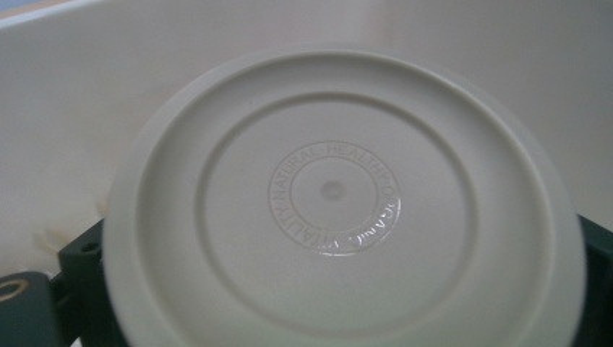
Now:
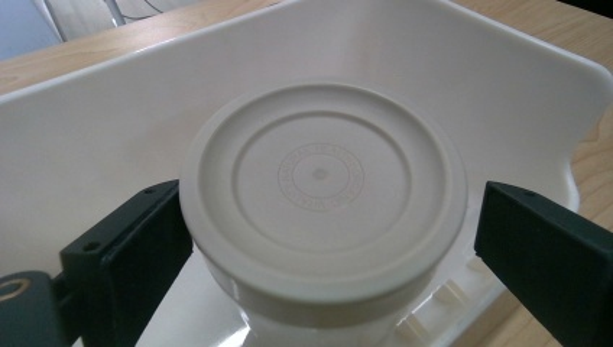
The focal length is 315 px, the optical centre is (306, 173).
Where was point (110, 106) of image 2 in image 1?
[51, 75]
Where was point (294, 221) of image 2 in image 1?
[289, 274]
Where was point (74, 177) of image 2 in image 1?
[10, 167]
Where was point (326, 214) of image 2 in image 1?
[341, 263]
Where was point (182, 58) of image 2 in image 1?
[151, 14]
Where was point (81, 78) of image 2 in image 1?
[0, 33]
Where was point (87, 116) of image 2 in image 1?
[18, 87]
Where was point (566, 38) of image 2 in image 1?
out of view
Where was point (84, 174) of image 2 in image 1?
[24, 163]
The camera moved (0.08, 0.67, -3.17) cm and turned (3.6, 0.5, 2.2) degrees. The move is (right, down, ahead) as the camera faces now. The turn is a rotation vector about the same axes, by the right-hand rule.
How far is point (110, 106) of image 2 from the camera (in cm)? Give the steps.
Match in image 1: (51, 75)
Lens distortion: small
Without the rotation = (51, 75) rotated by (-3.6, -0.5, -2.2) degrees = (47, 105)
Parallax in x = 47 - 110 = -63 px
Pixels from centre = 47 - 306 = -259 px
Depth = (focal length × move right - pixels from centre × move ahead) / parallax = (315 × 0.08 - (-259) × (-3.17)) / (-63) = (25.2 - 821.03) / (-63) = -795.83 / (-63) = 12.6 cm
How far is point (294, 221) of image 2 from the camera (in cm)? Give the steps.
Match in image 1: (289, 274)
Lens distortion: small
Without the rotation = (289, 274) rotated by (-3.6, -0.5, -2.2) degrees = (290, 297)
Parallax in y = 297 - 221 = 76 px
Pixels from centre = 297 - 173 = 124 px
Depth = (focal length × move down - pixels from centre × move ahead) / parallax = (315 × 0.67 - 124 × (-3.17)) / 76 = (211.05 - (-393.08)) / 76 = 604.13 / 76 = 7.9 cm
